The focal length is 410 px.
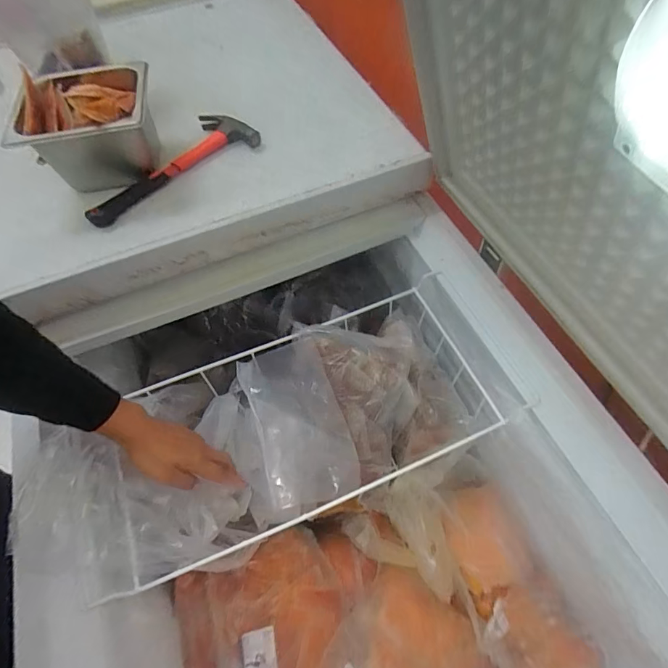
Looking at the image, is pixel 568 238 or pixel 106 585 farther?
pixel 106 585

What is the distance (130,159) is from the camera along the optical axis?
602mm

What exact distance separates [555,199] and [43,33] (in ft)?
2.959

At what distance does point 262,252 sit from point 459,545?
0.521m

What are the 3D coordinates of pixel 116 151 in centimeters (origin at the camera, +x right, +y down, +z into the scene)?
(-30.5, -25.5, 59.5)

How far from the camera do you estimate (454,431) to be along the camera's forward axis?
0.536 metres

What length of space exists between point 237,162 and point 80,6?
39.7 centimetres

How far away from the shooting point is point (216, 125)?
0.668 m

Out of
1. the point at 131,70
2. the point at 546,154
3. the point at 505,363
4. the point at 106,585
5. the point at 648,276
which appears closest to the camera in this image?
the point at 648,276

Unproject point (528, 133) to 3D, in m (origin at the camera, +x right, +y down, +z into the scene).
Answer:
(0.162, -0.166, 0.341)

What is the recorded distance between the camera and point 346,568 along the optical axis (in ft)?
2.074

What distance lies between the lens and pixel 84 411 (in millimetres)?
462

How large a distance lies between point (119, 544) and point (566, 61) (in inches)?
23.18

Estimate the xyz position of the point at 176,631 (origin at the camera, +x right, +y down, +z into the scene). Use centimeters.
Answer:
(-20.7, 39.3, 53.8)

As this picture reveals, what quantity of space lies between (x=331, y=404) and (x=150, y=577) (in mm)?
287

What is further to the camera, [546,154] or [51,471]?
[51,471]

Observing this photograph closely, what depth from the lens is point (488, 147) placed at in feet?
1.374

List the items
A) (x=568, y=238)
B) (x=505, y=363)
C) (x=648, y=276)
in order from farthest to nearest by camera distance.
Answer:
(x=505, y=363), (x=568, y=238), (x=648, y=276)

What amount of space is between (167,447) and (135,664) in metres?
0.240

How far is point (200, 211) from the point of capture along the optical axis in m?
0.583

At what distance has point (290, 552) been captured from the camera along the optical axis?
58.8cm

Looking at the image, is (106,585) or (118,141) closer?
(106,585)

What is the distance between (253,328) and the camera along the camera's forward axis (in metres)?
0.839
